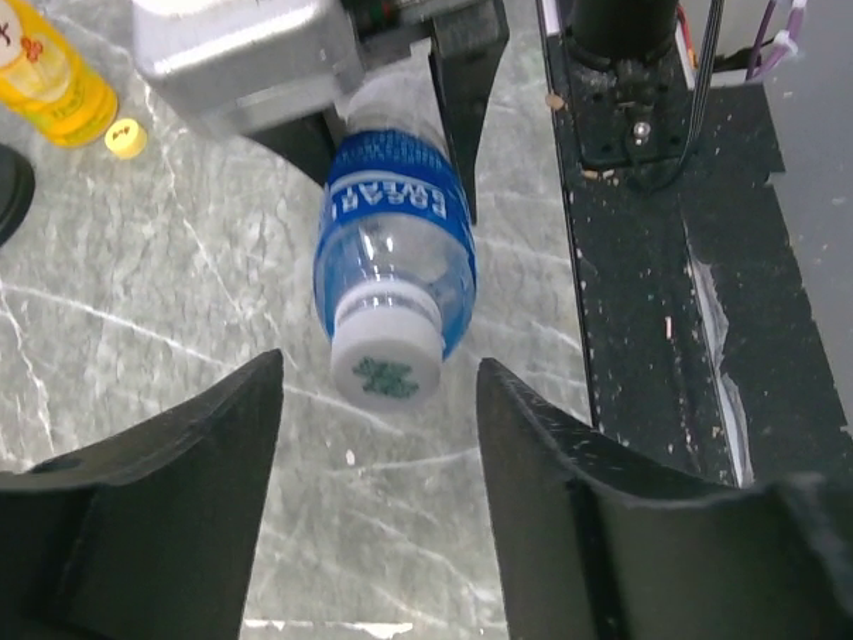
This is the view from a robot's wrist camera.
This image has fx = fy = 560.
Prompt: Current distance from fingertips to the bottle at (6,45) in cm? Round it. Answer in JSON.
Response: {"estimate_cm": 39}

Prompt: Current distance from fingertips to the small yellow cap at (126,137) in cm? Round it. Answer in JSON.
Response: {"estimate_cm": 38}

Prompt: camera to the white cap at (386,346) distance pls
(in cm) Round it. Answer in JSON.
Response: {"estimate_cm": 14}

